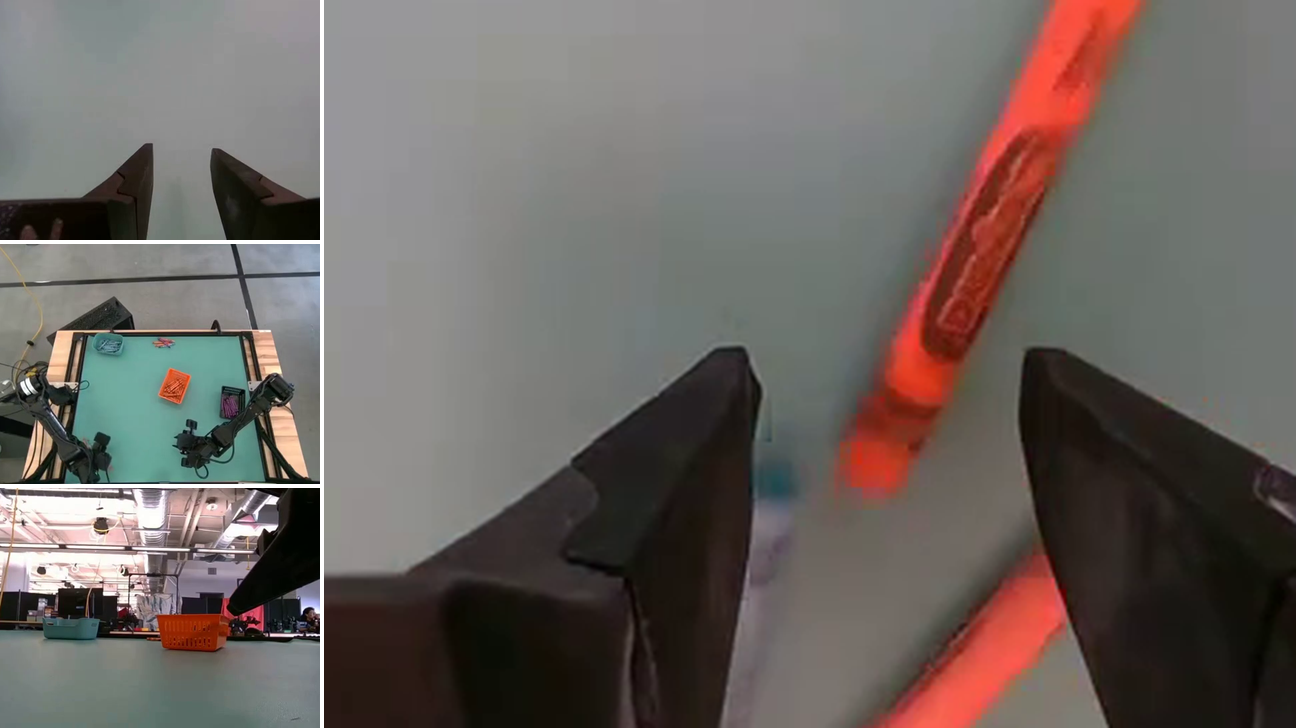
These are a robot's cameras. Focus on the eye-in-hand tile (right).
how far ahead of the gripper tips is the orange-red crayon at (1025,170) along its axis 0.8 centimeters
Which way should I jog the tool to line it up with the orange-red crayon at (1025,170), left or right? right
